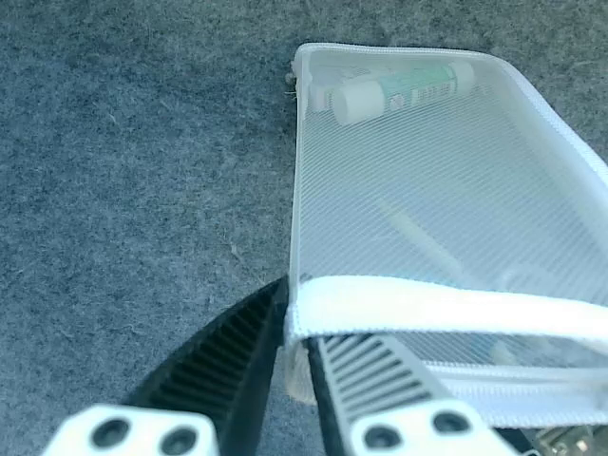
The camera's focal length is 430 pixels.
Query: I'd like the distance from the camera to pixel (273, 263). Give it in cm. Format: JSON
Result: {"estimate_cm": 26.9}
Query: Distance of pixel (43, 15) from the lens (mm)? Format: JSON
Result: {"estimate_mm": 269}
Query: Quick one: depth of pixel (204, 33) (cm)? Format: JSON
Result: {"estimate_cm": 26.8}
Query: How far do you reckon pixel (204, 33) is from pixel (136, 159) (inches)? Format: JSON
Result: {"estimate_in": 3.5}
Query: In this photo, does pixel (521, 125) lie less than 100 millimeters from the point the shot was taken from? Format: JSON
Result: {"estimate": false}
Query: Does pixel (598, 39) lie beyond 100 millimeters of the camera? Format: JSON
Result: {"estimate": true}
